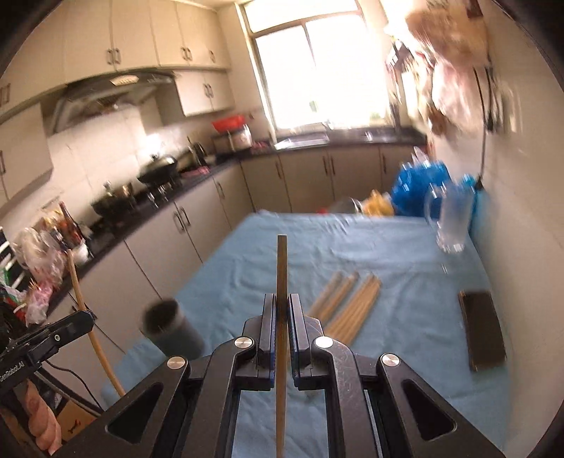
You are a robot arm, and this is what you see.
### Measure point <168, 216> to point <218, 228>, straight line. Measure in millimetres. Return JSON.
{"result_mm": 454}

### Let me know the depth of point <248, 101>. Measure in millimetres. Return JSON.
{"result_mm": 1850}

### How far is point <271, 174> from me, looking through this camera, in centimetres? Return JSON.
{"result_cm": 166.3}

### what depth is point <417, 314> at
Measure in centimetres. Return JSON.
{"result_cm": 30.3}

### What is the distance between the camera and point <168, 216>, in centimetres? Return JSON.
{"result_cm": 110.7}

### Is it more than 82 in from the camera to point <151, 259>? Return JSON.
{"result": false}

